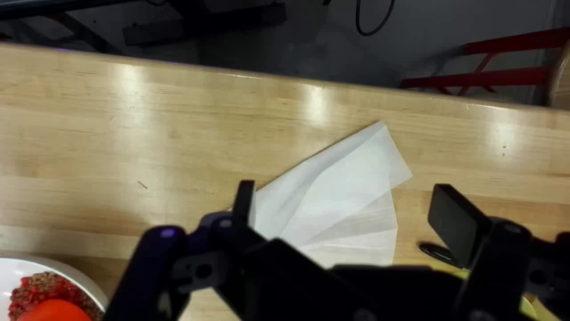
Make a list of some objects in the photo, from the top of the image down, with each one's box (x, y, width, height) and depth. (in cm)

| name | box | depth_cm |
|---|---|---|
| red metal stool | [400, 28, 170, 68] | 78.4 |
| white paper napkin | [250, 122, 161, 140] | 34.8 |
| white bowl | [0, 256, 107, 65] | 30.3 |

